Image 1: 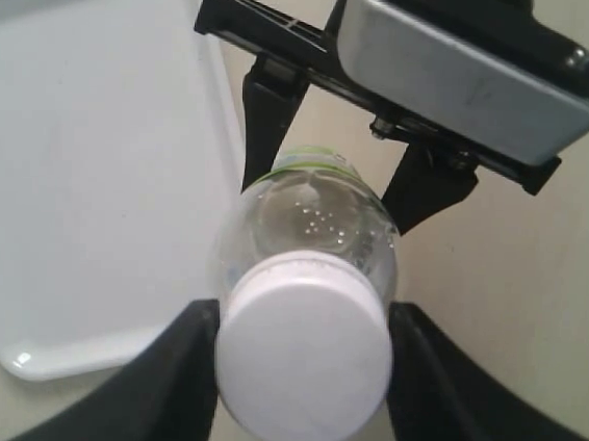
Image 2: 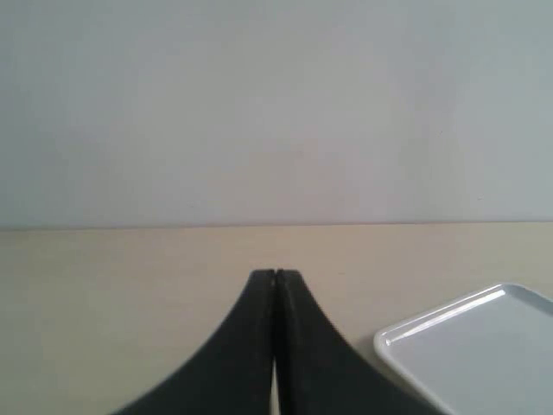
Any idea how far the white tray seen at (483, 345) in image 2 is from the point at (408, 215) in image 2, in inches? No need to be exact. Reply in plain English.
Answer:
About 13 inches.
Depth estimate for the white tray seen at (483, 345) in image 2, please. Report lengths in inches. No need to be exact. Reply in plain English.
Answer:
I'd estimate 18 inches.
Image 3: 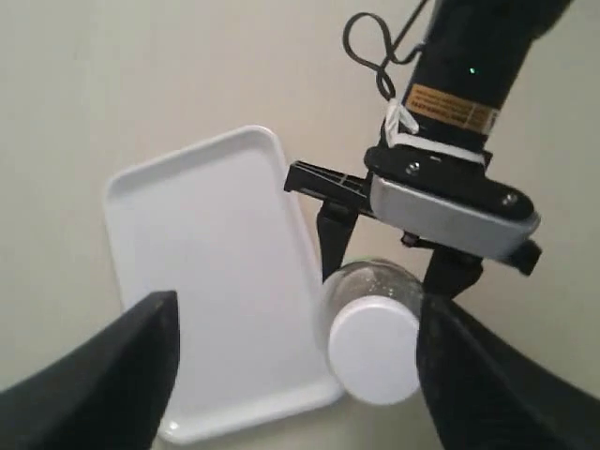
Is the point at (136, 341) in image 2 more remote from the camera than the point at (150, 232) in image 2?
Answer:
nope
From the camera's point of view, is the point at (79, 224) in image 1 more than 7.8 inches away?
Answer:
yep
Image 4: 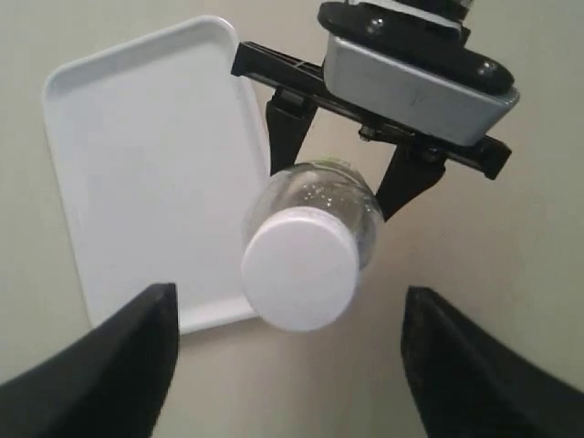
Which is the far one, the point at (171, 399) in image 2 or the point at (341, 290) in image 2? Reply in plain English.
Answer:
I think the point at (341, 290) in image 2.
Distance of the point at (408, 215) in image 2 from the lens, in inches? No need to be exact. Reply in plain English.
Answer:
Somewhere near 30 inches.
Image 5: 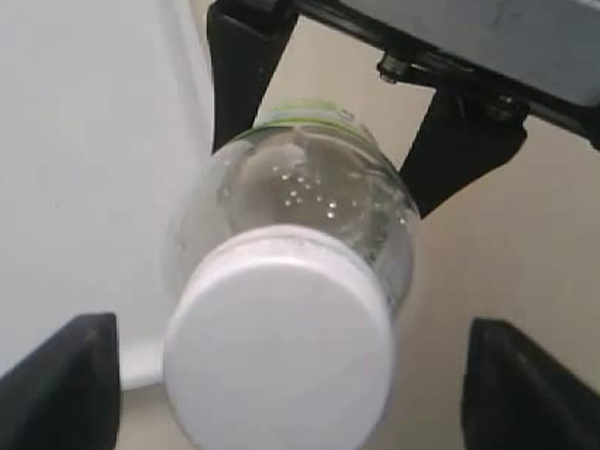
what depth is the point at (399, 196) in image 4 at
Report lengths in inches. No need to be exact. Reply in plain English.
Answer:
The camera is 10 inches from the point at (399, 196) in image 4.
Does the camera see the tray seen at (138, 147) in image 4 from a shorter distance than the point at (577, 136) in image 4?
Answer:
nope
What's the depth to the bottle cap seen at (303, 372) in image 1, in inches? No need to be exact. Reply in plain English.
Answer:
Looks like 4 inches.
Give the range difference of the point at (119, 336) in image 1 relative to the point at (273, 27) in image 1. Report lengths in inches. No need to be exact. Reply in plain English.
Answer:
6 inches more distance.
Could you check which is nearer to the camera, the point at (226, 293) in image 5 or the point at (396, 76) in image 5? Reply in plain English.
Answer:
That would be the point at (226, 293) in image 5.
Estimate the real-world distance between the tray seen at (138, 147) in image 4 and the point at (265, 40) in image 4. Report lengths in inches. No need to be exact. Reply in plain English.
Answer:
Just about 6 inches.
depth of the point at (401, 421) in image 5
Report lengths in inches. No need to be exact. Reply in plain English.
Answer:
The point at (401, 421) in image 5 sits about 14 inches away.
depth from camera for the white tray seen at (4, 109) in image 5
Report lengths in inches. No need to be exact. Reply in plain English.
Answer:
Somewhere near 14 inches.
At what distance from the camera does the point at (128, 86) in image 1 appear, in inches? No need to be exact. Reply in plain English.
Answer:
It's 14 inches away.
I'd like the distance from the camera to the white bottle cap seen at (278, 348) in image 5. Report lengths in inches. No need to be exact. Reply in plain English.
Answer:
Roughly 5 inches from the viewpoint.
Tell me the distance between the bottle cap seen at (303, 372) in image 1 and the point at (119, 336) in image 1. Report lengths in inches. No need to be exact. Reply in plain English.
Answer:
12 inches
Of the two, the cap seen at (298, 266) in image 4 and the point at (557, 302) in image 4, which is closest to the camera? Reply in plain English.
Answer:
The nearer one is the cap seen at (298, 266) in image 4.
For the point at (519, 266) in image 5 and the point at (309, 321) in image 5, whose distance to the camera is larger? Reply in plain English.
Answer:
That would be the point at (519, 266) in image 5.
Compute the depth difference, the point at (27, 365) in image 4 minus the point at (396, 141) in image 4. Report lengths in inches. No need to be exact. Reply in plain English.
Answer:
That's about 7 inches.
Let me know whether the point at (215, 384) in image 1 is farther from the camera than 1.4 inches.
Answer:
yep
